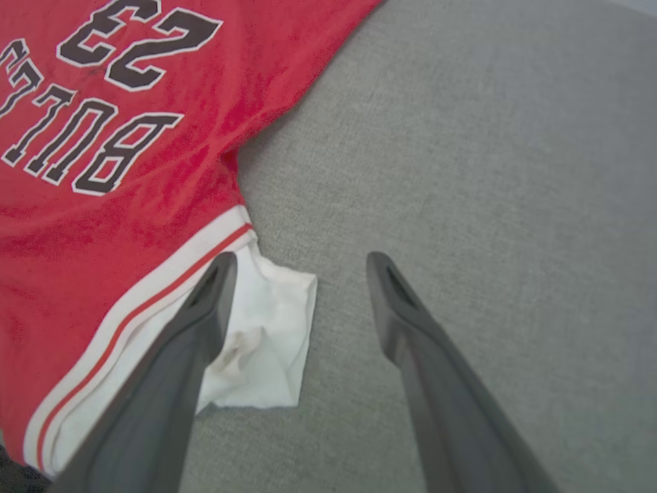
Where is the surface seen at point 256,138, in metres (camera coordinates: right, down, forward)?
(-0.043, -0.064, 0.194)

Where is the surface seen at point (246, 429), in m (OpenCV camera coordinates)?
(-0.038, 0.084, 0.150)

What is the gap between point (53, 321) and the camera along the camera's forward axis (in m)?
0.16

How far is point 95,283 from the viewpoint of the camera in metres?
0.16

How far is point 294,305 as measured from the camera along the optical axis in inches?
6.36

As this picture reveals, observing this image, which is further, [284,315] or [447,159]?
[447,159]

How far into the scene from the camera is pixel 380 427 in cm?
15.5

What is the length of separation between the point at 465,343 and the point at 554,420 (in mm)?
51

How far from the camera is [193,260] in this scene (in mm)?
164

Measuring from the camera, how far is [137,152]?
0.604 ft

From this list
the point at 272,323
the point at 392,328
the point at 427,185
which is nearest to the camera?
the point at 392,328

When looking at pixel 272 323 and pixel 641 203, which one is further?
pixel 641 203

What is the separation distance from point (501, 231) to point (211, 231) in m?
0.15

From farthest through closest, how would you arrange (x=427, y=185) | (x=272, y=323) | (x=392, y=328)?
1. (x=427, y=185)
2. (x=272, y=323)
3. (x=392, y=328)

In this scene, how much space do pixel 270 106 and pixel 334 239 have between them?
0.09 meters

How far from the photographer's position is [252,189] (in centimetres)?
18.3

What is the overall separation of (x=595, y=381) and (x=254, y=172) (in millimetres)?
202

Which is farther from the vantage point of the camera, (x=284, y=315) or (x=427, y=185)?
(x=427, y=185)

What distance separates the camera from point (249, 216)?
7.01 inches

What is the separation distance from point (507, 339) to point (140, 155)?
0.22 m

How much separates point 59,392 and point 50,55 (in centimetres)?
22.5

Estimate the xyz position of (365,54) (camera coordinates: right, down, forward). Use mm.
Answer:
(25, -132, 230)

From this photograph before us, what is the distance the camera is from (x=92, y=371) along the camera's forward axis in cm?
15.0
